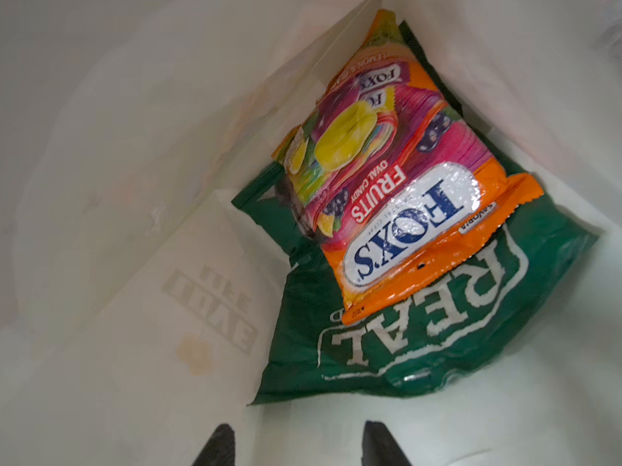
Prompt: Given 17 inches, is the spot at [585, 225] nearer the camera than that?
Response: yes

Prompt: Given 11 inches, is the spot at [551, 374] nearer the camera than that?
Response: yes

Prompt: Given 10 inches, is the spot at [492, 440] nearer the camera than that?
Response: yes

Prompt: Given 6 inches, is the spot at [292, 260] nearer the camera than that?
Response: no

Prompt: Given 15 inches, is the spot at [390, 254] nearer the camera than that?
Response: yes

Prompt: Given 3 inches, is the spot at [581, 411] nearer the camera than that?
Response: no

